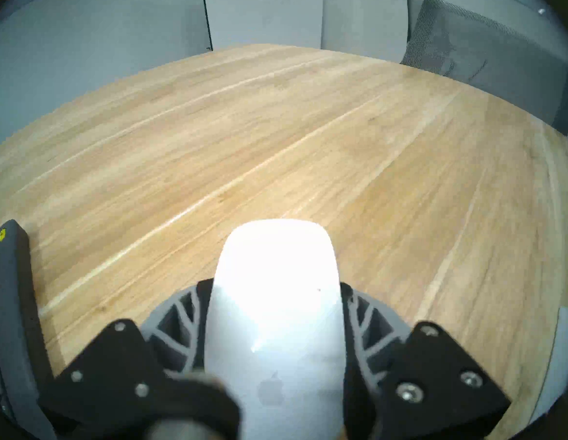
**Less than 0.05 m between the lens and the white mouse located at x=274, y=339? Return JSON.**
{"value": false}

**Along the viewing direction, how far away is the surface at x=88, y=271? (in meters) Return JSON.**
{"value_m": 0.143}

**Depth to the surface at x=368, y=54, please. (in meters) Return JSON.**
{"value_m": 2.095}

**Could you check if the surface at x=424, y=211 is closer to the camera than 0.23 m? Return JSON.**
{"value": true}

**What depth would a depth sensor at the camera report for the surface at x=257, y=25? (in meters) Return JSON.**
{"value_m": 1.666}

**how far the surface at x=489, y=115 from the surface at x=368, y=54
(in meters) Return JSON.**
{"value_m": 2.323}

